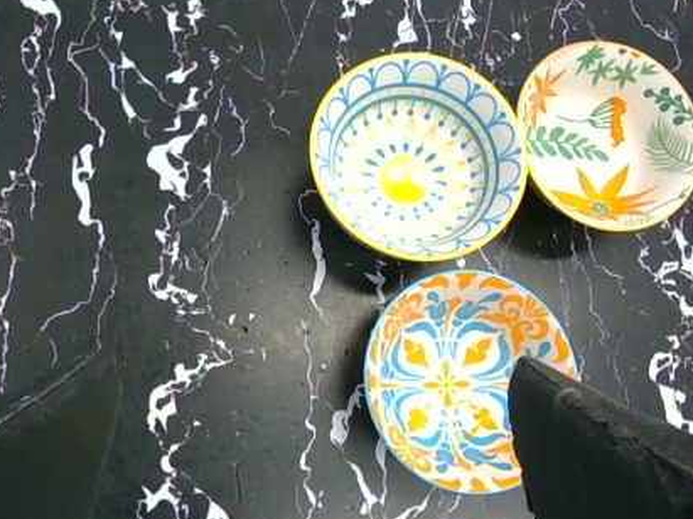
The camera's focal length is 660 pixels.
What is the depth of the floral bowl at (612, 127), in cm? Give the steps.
True span ≈ 12.0 cm
Opposite edges: (596, 41), (629, 229)
Apparent span = √((629 − 596)² + (229 − 41)²) = 191 px
Distance = focal length × true span ÷ apparent span = 660 × 12.0 ÷ 191 = 41.5 cm
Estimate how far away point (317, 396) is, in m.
0.398
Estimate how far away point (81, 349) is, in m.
0.386
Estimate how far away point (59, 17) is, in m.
0.425
